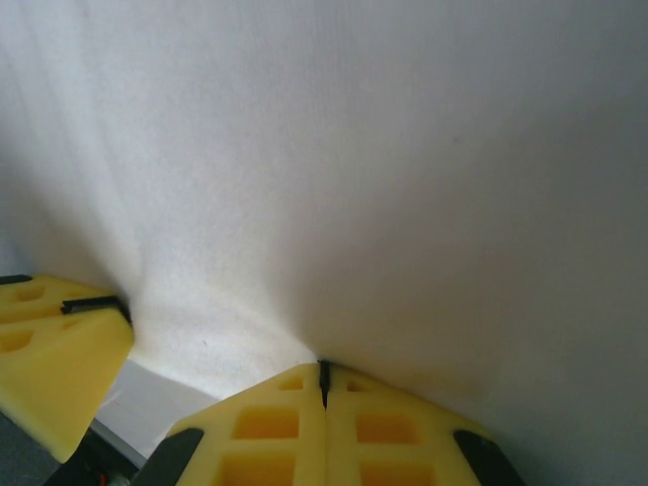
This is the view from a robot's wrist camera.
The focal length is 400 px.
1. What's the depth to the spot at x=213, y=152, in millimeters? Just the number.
86
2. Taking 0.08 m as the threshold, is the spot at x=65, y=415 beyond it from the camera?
yep
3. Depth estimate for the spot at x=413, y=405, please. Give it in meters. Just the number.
0.074
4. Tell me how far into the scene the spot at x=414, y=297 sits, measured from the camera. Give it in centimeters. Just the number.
7.2
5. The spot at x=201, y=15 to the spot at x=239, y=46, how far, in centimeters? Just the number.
1.0
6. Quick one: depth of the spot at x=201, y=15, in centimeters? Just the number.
7.2
